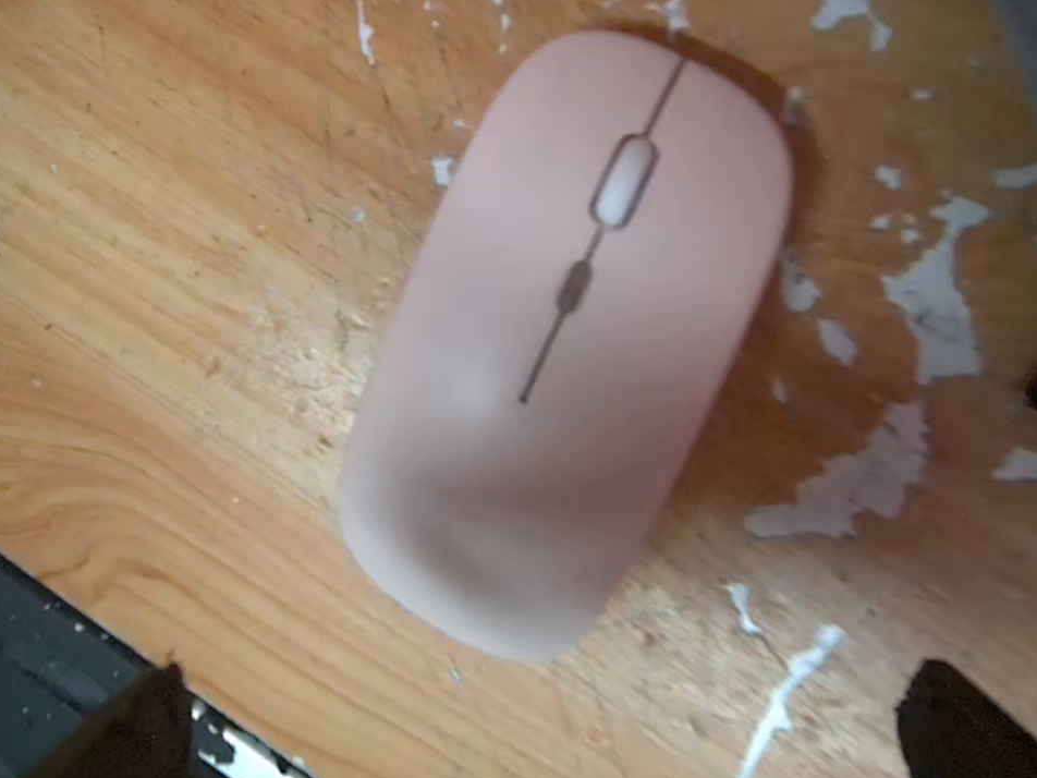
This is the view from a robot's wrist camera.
Query: What gripper opening do I need for the mouse? Report lengths in cm.
Result: roughly 5.5 centimetres
Query: What length does the mouse have? Report lengths in cm.
Result: roughly 10.4 centimetres
Query: For this image, determine the depth of the mouse. Report lengths in cm.
Result: roughly 12.1 centimetres
